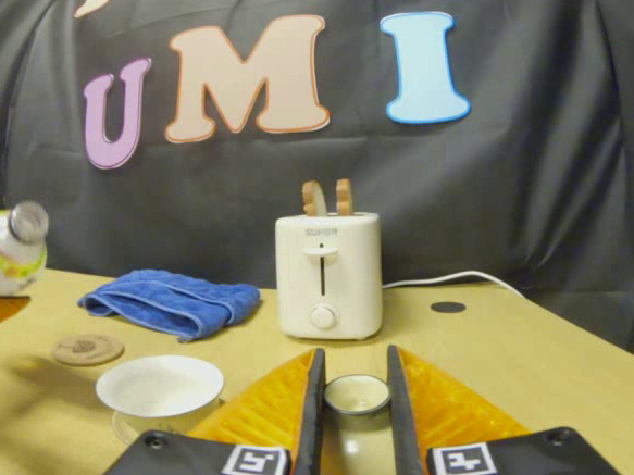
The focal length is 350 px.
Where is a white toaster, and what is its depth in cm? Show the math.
Pixel: (327, 245)
Opposite edges: (276, 278), (379, 275)
Size in the image = sqrt((379 - 276)^2 + (278 - 275)^2) = 103 px
Real size ≈ 12.8 cm
Depth = focal length * real size / size in the image = 350 * 12.8 / 103 = 43.5 cm
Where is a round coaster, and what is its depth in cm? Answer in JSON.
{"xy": [85, 348], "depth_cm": 29.0}
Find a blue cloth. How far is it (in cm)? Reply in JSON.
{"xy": [168, 302], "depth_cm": 42.9}
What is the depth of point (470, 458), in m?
0.059
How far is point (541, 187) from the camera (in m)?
0.604
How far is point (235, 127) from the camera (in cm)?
69.7
